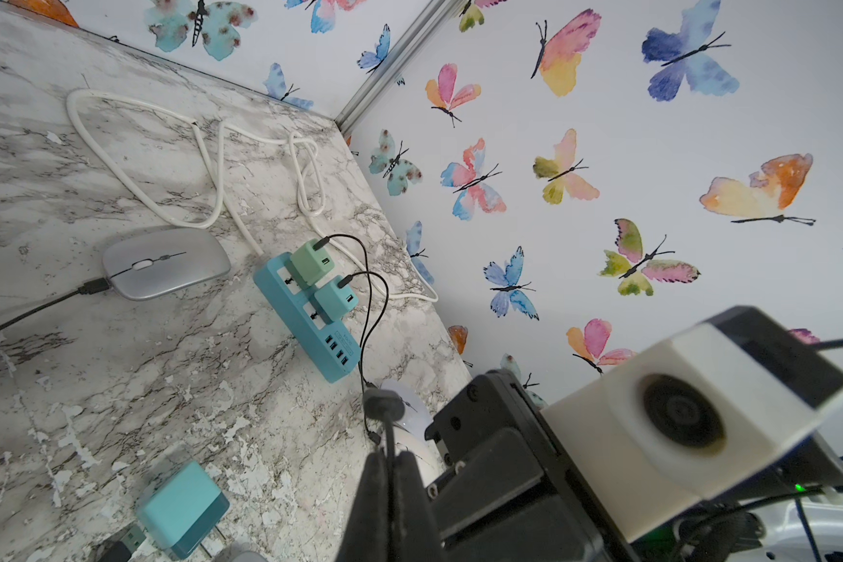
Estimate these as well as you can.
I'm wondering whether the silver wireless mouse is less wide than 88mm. Yes
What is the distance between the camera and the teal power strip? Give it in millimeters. 398
